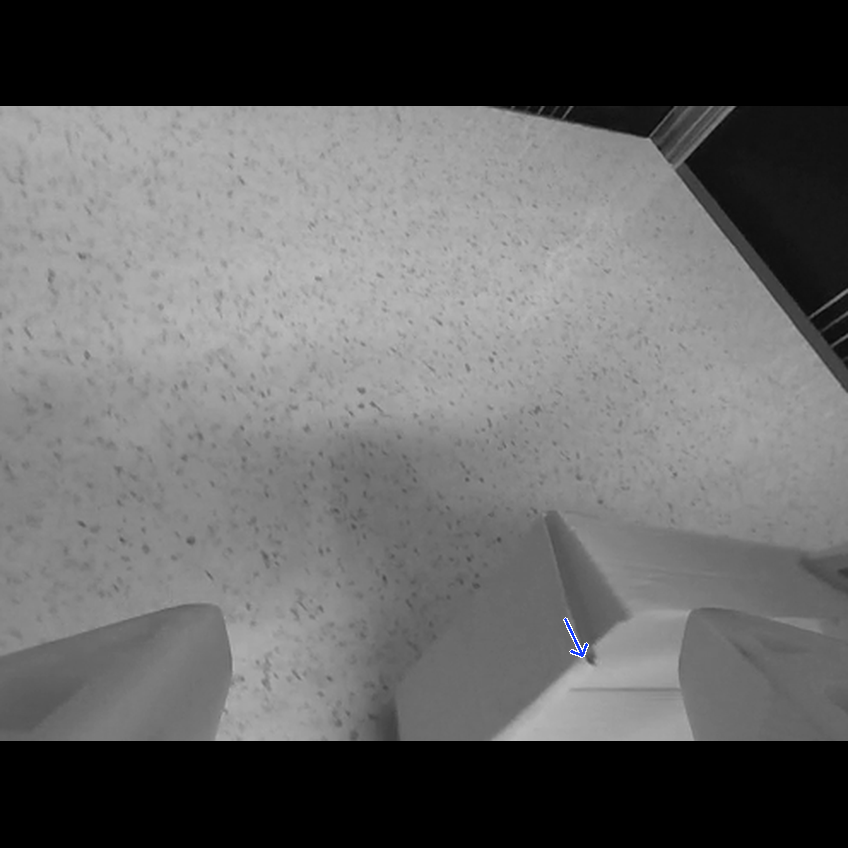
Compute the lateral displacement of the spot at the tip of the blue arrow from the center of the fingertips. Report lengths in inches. 1.1 inches right
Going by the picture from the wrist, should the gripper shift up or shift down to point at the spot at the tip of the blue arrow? down
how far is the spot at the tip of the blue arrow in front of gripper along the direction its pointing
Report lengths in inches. 1.5 inches
